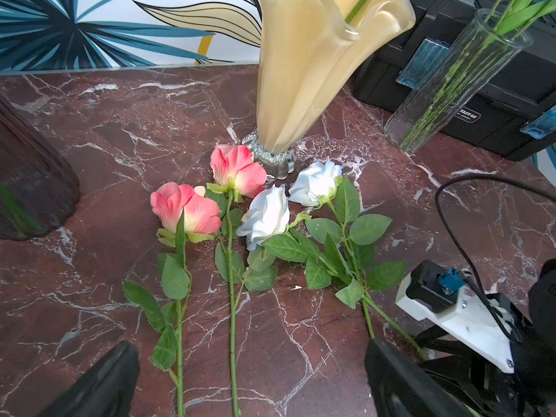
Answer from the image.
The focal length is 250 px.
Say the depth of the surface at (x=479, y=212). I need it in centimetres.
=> 49.4
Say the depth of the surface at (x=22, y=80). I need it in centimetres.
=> 33.4
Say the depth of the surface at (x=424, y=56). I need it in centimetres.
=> 44.6
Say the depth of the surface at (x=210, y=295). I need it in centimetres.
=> 28.7
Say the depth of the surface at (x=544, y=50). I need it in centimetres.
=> 43.7
